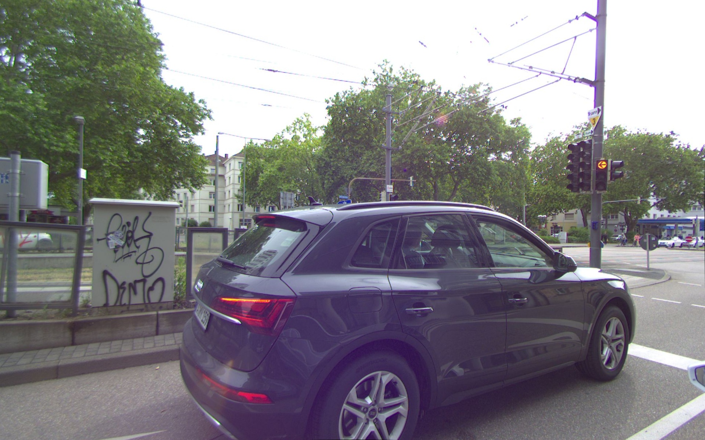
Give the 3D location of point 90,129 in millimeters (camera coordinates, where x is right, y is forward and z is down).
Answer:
(-17961, 24569, -6074)

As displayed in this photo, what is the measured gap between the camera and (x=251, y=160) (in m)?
63.7

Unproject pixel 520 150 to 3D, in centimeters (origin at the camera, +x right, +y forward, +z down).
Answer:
(1864, 4073, -783)

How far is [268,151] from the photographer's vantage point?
64.5 m

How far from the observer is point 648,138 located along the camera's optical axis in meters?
58.4

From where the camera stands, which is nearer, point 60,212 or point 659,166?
point 60,212

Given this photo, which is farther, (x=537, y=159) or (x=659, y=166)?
(x=537, y=159)

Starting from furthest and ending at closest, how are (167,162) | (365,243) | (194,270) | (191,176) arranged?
(191,176), (167,162), (194,270), (365,243)

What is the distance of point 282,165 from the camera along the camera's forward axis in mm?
61689

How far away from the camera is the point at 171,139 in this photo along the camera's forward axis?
101ft

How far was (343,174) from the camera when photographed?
4423cm

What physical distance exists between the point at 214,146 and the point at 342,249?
3201 cm

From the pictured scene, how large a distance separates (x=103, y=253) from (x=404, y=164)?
34.2 m

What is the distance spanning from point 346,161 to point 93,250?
42349 mm

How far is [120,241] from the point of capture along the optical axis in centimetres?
404

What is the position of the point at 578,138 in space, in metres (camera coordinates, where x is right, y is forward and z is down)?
(6.13, 9.92, -2.22)

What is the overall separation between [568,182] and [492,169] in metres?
28.1

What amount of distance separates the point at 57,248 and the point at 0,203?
36.1ft

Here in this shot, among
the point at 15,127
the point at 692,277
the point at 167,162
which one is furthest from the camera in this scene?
the point at 167,162

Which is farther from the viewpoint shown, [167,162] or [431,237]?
[167,162]

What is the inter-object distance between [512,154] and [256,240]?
153ft

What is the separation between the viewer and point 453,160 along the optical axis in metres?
36.7

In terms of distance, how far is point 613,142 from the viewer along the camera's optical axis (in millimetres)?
59777
